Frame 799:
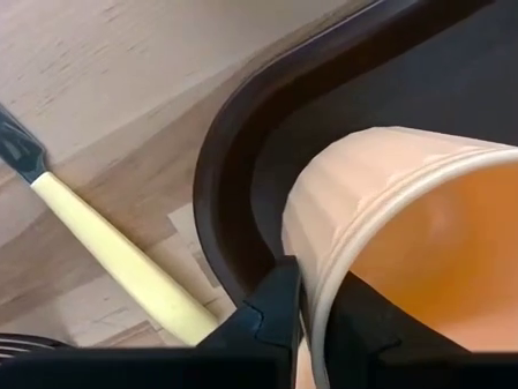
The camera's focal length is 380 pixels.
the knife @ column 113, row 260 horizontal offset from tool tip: left: 8.7 centimeters
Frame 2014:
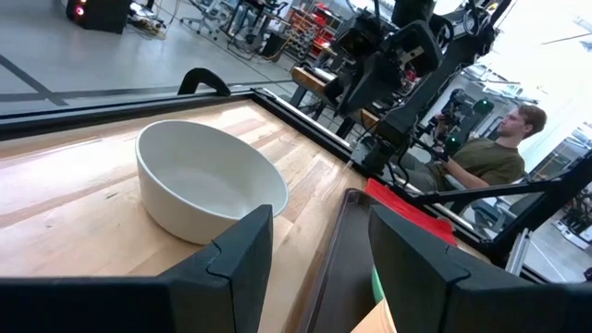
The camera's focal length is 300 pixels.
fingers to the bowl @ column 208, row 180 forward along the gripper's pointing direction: 26.7 centimeters
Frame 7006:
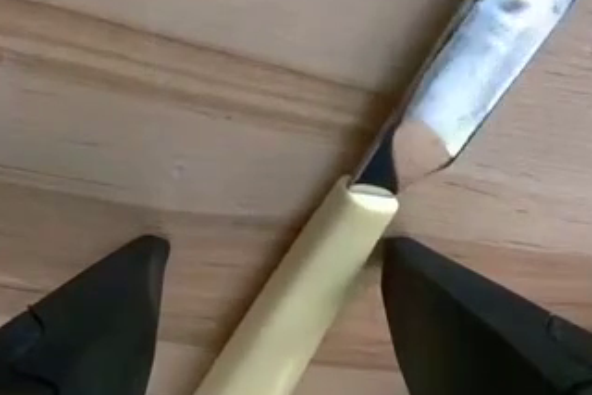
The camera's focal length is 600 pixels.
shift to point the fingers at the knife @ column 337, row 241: right: 0.7 centimeters, up: 1.4 centimeters
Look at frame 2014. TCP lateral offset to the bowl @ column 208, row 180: left: 12.8 centimeters
